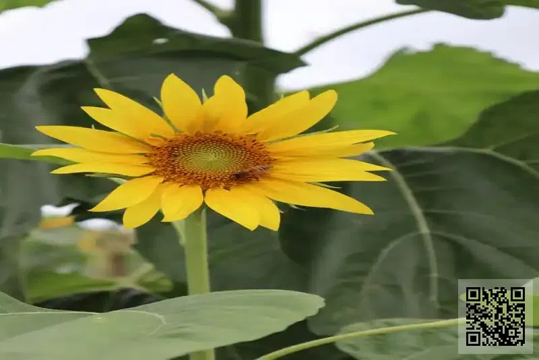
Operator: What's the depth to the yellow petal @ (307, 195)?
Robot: About 17.9 inches.
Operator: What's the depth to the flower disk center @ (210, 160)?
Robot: About 19.0 inches.
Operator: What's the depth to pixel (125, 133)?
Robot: About 18.5 inches.
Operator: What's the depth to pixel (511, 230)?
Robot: About 24.7 inches.
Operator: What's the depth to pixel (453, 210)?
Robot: About 25.6 inches.
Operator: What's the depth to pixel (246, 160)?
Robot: About 19.0 inches.
